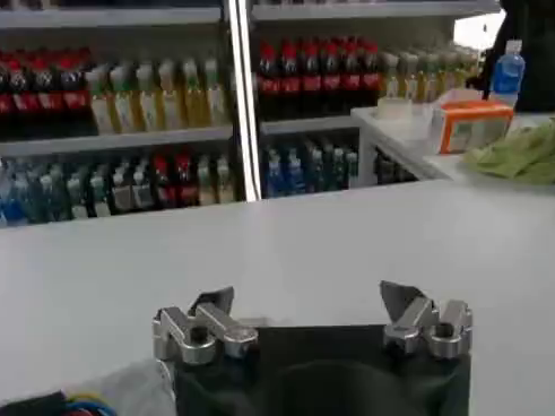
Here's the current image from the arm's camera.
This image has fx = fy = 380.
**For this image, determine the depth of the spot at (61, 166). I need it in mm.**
1383

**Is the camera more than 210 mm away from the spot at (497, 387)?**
yes

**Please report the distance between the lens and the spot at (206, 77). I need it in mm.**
1237

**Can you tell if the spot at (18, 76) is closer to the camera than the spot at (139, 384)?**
no

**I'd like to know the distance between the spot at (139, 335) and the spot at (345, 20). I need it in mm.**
1472

